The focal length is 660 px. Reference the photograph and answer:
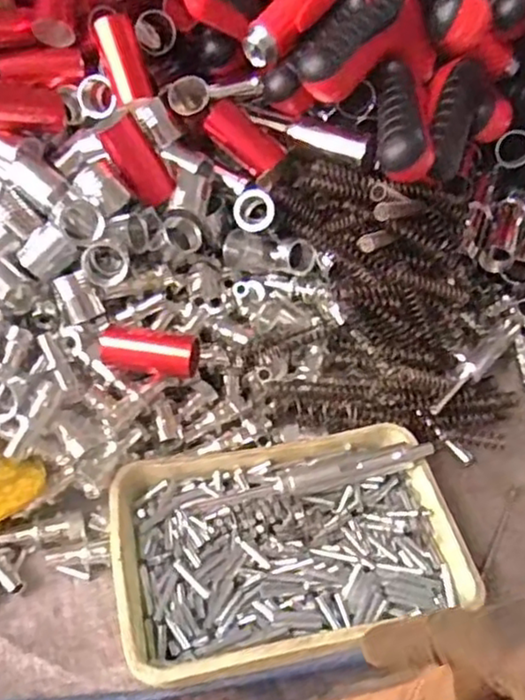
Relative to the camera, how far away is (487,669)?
252 mm

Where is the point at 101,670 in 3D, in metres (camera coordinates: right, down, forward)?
(-0.090, 0.180, 0.362)

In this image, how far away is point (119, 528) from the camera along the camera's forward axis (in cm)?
38.5

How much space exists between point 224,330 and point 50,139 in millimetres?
195

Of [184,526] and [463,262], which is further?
[463,262]

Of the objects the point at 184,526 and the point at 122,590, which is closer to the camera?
the point at 122,590

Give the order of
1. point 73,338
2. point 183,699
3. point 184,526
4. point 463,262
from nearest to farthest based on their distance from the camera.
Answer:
point 183,699
point 184,526
point 73,338
point 463,262

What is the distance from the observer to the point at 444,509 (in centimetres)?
40.5

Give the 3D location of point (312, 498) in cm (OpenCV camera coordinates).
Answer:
(3.3, 9.6, 42.2)

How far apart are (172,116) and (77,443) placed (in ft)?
0.83

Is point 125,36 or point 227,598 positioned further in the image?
point 125,36

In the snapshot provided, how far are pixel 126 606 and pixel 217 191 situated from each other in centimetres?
31.7

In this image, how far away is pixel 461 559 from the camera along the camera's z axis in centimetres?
38.4

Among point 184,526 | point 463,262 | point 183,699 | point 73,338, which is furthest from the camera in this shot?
point 463,262

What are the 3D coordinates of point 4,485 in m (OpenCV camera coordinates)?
(-0.162, 0.086, 0.413)

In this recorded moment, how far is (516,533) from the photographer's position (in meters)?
0.44

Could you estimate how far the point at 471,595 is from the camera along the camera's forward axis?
0.37m

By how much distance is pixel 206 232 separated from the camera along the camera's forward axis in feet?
1.71

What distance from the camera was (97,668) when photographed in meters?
0.36

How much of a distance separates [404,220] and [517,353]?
153mm

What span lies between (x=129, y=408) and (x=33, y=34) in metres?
0.31

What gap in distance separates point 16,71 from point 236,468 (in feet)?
1.14

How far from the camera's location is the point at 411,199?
20.00 inches
